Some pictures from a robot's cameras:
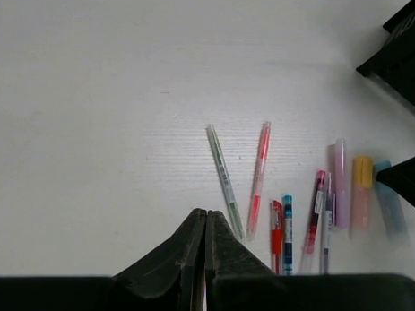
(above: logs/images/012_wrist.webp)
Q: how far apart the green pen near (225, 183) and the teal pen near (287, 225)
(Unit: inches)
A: 3.7 inches.
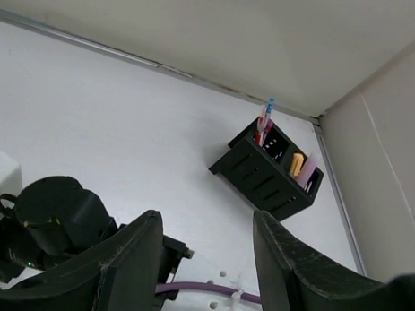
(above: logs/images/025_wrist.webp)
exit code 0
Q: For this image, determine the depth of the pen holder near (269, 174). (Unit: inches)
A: 26.6 inches.
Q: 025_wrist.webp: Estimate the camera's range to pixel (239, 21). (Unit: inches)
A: 29.9 inches.
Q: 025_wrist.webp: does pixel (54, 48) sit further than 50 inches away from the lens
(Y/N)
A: N.
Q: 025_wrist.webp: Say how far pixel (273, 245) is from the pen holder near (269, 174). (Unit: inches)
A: 23.0 inches.
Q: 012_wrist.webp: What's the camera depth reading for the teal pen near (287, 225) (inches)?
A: 16.8 inches.
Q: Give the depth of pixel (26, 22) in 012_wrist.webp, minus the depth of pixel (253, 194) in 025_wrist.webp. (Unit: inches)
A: -11.8 inches.
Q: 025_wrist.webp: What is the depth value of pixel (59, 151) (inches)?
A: 23.2 inches.
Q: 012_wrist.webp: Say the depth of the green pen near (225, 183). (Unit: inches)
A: 16.6 inches.
